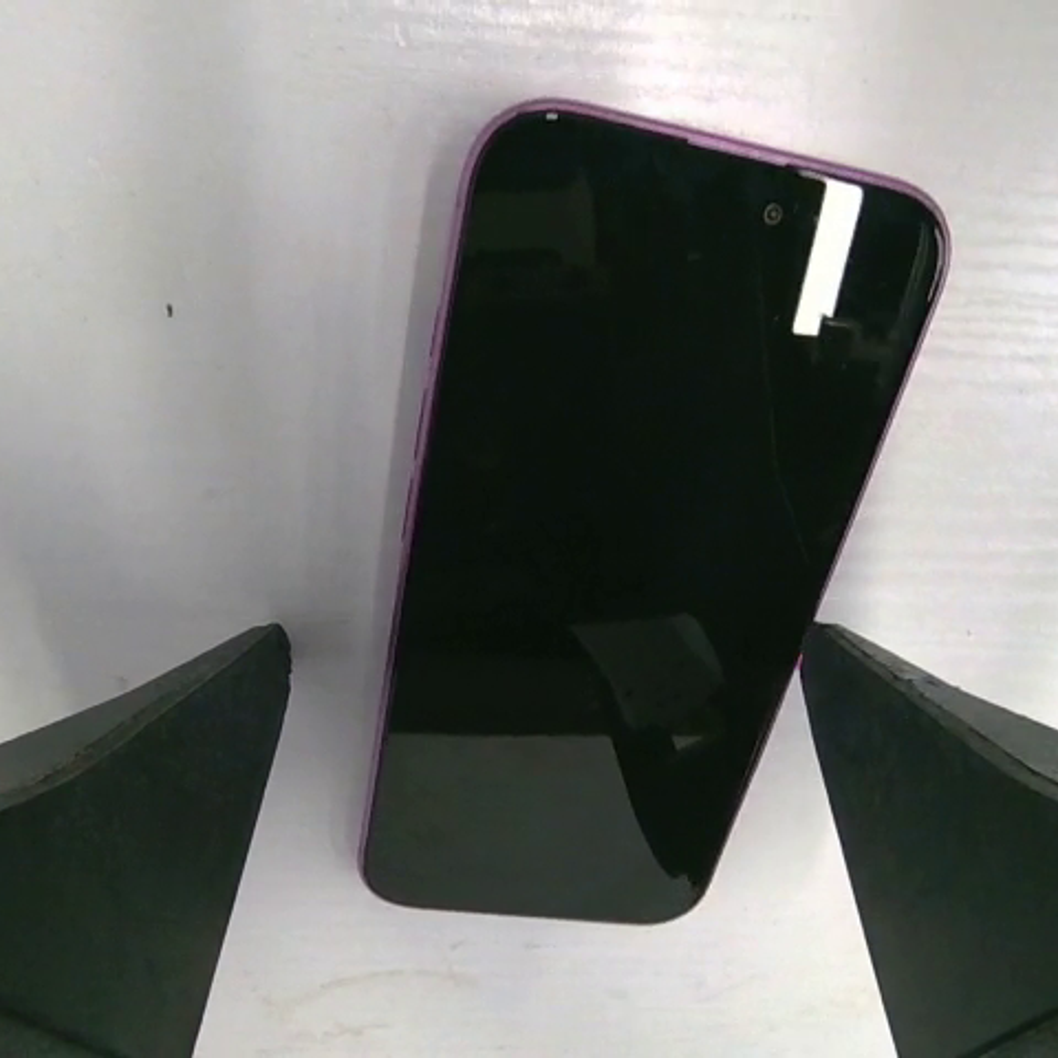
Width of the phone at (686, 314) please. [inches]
2.8 inches.

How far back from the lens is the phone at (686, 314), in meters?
0.126 meters.

